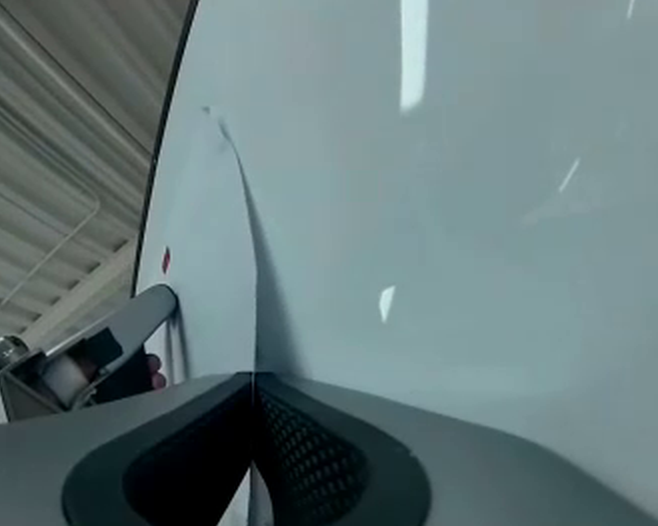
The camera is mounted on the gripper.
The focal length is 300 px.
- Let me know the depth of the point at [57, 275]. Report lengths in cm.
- 138.5 centimeters
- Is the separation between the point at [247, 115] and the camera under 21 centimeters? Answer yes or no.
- yes
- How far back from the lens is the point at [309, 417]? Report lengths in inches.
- 3.2 inches
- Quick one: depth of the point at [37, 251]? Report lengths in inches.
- 47.4 inches
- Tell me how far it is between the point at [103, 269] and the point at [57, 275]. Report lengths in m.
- 0.306 meters
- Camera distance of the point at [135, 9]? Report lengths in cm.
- 76.8 centimeters
